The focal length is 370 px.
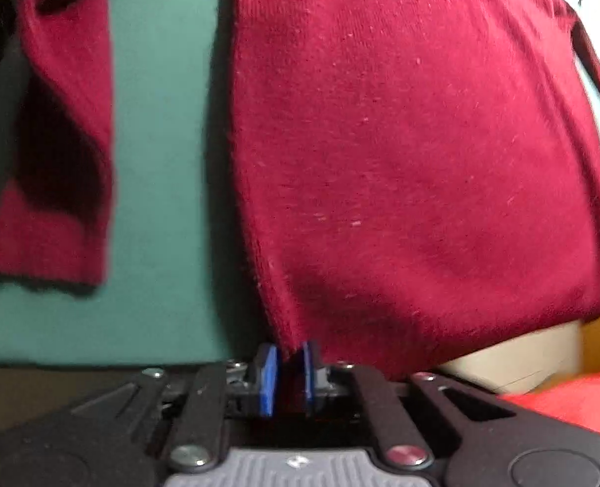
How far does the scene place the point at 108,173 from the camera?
0.16 meters

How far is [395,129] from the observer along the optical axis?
21.0 centimetres

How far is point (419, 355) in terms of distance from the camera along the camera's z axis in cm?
19.4

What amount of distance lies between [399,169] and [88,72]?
0.18 metres

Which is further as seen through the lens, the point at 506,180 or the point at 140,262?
the point at 506,180

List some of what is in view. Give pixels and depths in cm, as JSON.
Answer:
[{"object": "dark red knit sweater", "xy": [413, 138], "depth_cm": 21.4}, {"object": "green table", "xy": [161, 178], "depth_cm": 17.4}]

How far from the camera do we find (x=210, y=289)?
0.565 feet

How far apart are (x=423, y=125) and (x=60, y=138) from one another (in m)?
0.21

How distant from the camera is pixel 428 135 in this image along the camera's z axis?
0.717 feet

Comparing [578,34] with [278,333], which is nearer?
[278,333]

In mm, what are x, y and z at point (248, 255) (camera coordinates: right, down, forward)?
(-24, 6, 175)

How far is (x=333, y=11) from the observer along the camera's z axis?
0.21 m

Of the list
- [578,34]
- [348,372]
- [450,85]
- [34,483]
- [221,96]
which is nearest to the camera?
[34,483]

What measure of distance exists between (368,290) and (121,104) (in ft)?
0.54

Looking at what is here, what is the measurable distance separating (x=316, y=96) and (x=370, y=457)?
0.603 ft

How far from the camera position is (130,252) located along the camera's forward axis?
0.16 meters

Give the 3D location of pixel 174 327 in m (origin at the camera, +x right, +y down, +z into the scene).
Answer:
(-0.059, 0.039, 0.164)

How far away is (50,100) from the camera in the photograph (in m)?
0.15
